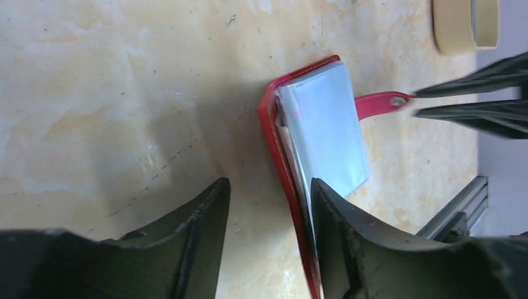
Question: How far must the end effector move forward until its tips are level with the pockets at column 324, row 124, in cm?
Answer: Something like 5.2cm.

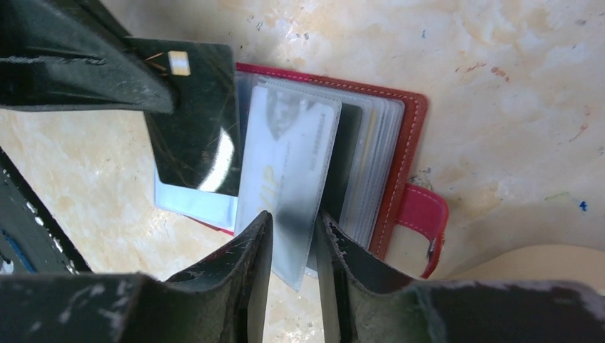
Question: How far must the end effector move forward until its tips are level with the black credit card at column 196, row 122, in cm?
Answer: Something like 4.6cm.

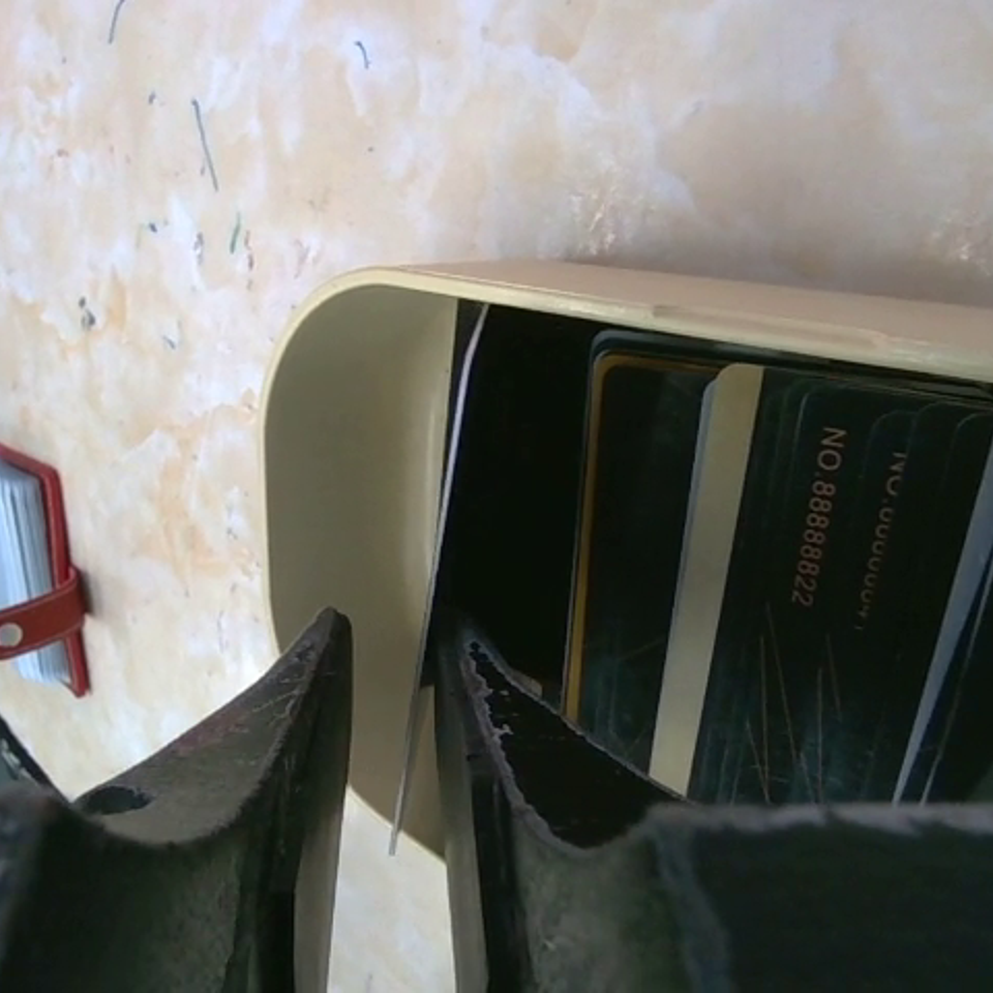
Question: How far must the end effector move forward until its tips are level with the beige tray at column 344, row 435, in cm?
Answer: Something like 4.1cm.

